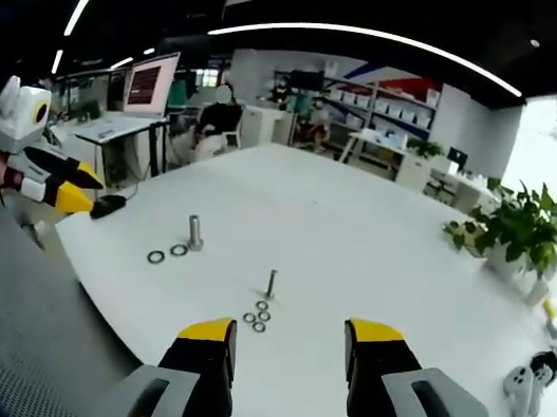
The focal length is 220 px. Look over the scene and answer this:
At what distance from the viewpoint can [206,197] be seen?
589mm

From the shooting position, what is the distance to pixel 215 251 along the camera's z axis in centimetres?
40.8

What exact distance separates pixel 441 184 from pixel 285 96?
3663 millimetres

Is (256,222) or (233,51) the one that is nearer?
(256,222)

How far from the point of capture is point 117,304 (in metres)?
0.253

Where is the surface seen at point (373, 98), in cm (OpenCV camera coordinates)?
(218.8, -259.9, 443.0)

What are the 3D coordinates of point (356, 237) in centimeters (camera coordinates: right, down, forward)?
(19.5, 7.0, 53.2)

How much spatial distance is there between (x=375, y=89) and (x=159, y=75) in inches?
201.99

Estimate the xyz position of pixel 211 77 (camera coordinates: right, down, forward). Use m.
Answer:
(-1.778, -3.552, 5.085)

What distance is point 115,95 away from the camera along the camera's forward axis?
3086 millimetres

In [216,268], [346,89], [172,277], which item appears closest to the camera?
[172,277]

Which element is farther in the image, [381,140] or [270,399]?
[381,140]

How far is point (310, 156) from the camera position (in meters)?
1.171

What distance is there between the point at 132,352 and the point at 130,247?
22.5 cm

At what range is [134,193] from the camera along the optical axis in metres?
0.550

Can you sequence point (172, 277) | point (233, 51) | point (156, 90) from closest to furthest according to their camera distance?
point (172, 277) < point (156, 90) < point (233, 51)

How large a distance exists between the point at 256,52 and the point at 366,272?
670.7 cm

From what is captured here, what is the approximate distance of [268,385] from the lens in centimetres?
20.4

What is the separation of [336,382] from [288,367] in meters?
0.068

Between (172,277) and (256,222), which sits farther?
(256,222)

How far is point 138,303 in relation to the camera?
0.268m

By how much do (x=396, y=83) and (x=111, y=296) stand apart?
5.860m

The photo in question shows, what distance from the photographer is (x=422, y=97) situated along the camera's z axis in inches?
154.88
